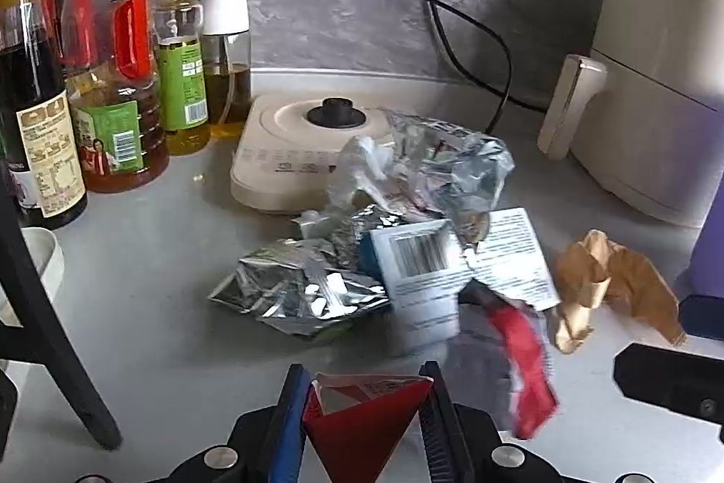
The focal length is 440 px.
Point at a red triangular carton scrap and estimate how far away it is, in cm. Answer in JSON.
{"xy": [362, 439], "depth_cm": 10.3}
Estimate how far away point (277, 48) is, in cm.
44.2
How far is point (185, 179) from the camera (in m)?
0.347
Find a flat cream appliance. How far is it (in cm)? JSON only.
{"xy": [289, 151], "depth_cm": 34.0}
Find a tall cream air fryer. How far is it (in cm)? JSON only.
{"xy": [682, 94], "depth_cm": 29.2}
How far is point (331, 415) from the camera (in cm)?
10.1
